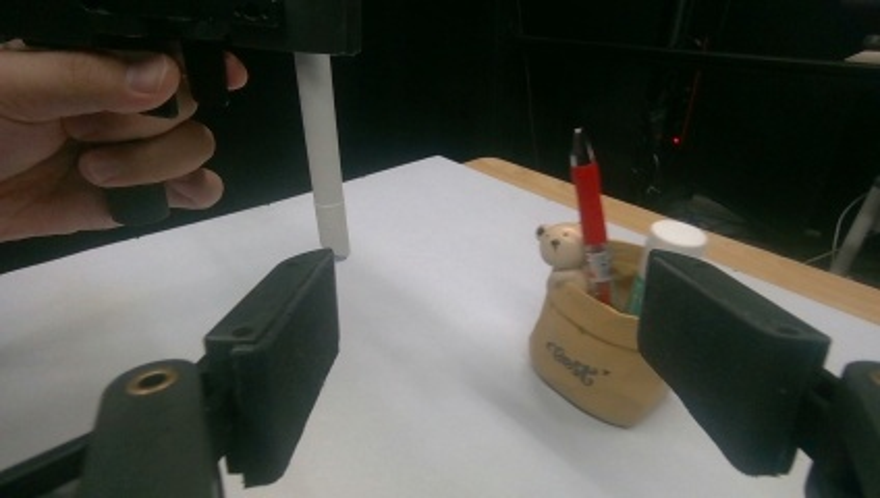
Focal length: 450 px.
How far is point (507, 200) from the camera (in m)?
0.512
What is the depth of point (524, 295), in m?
0.354
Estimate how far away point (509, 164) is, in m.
0.669
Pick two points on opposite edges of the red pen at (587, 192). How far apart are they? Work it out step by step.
Real size ≈ 8.6 cm
Edge pixels: (580, 129), (601, 300)
Size in pixels = √((601 − 580)² + (300 − 129)²) = 172 px
